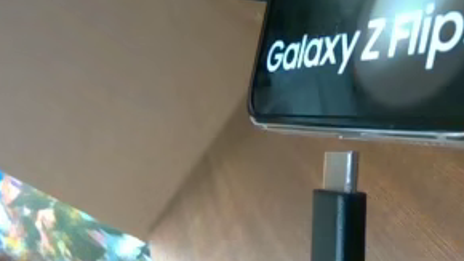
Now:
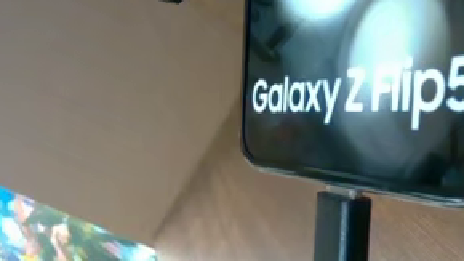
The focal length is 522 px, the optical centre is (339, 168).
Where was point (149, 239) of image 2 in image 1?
[143, 232]
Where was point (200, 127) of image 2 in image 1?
[204, 123]
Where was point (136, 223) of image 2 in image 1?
[132, 215]
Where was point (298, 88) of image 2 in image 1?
moved
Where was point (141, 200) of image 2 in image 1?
[138, 193]
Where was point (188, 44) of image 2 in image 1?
[198, 38]
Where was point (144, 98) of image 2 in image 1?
[150, 89]
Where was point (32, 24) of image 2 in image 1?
[42, 6]
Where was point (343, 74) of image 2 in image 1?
moved
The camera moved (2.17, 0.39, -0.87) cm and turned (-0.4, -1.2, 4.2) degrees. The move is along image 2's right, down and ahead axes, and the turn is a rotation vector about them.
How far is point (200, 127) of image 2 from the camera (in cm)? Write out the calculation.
Same point in image 1: (204, 123)
Lens distortion: small
Corrected for the turn = (204, 123) rotated by (0.4, 1.2, -4.2) degrees = (212, 129)
Shift in x = 212 - 200 = 12 px
Pixels from centre = 212 - 339 = -127 px
Depth = (focal length * move right - pixels from centre * move ahead) / shift = (522 * 2.17 - (-127) * (-0.87)) / 12 = (1132.74 - 110.49) / 12 = 1022.25 / 12 = 85.2 cm
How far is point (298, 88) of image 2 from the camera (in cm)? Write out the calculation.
Same point in image 1: it moved, so can't triangulate
Estimated depth ~ 9.5 cm
